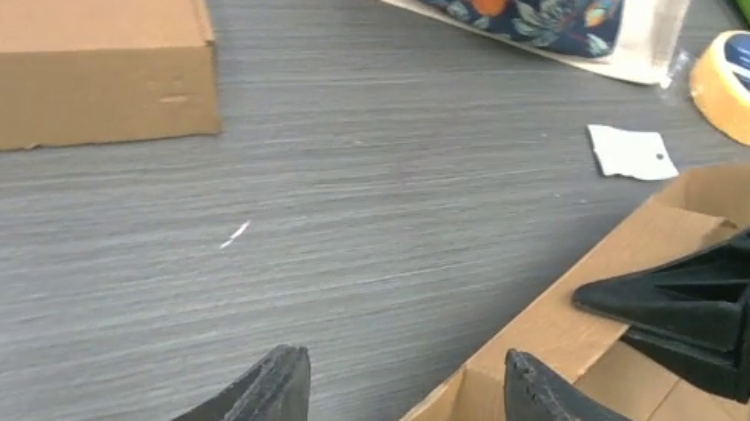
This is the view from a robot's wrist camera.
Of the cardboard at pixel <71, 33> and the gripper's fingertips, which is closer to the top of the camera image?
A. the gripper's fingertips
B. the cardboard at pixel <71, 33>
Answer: B. the cardboard at pixel <71, 33>
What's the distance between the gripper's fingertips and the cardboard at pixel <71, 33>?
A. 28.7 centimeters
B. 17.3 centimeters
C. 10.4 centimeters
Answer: A. 28.7 centimeters
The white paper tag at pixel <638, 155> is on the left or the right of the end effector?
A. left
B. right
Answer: B. right
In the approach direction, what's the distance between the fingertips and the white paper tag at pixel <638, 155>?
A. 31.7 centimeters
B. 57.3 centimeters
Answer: A. 31.7 centimeters
